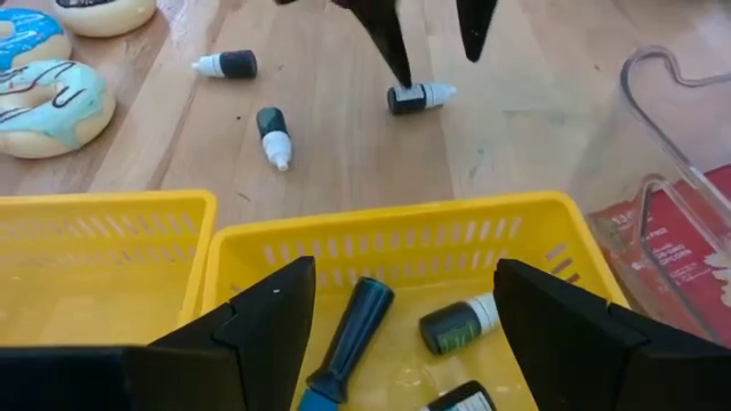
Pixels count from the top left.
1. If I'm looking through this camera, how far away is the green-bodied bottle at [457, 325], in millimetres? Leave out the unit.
164
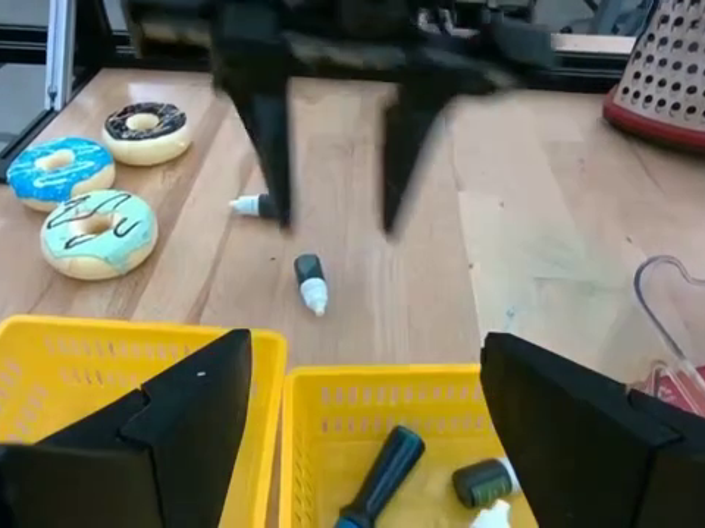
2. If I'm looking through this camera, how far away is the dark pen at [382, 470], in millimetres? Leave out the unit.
239
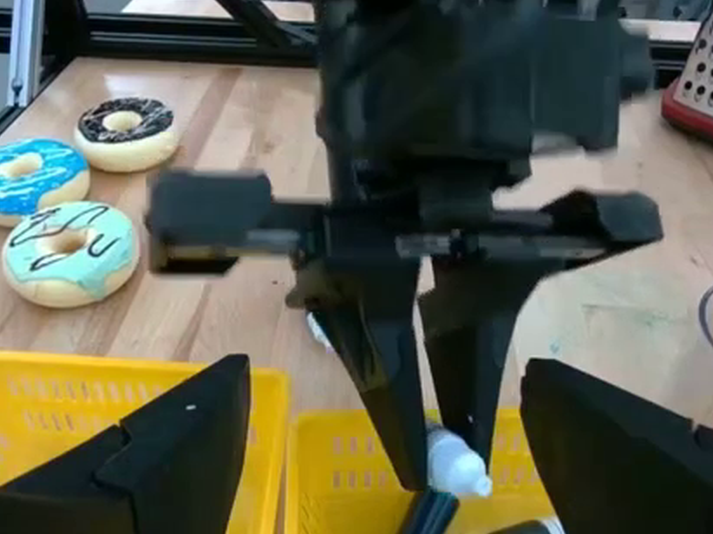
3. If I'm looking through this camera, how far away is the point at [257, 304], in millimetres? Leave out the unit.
346
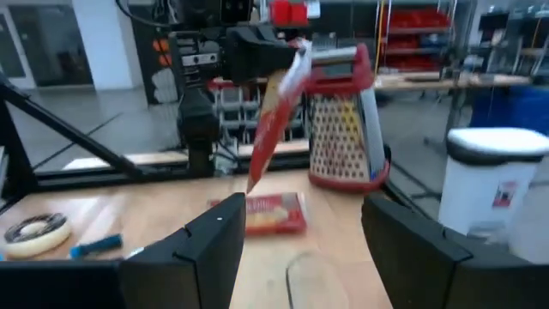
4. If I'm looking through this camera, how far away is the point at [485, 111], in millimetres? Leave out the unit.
2480
